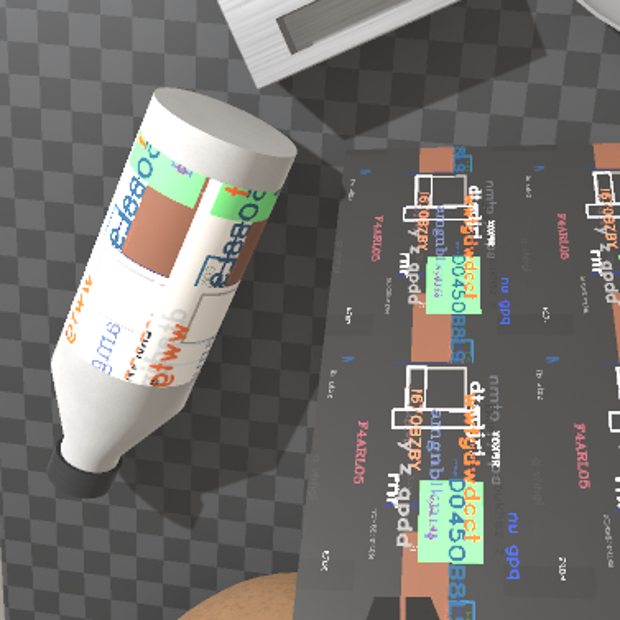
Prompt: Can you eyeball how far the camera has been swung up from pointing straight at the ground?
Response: 23°.

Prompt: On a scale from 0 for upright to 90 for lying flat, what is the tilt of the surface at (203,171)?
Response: 81°.

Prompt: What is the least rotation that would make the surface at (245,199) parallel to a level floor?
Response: 48°.

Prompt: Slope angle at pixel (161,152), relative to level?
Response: 26°.

